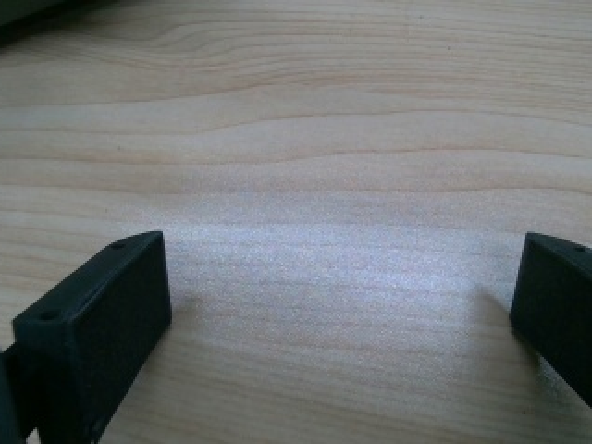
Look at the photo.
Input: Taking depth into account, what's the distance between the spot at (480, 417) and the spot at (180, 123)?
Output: 0.146 metres
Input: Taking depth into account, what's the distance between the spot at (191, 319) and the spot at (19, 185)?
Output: 0.099 metres
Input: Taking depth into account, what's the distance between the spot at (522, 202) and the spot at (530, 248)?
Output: 0.059 metres
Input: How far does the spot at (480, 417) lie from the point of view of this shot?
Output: 0.109 metres
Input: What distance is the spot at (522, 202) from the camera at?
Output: 0.139 metres
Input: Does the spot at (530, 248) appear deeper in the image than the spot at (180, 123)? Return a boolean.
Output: False
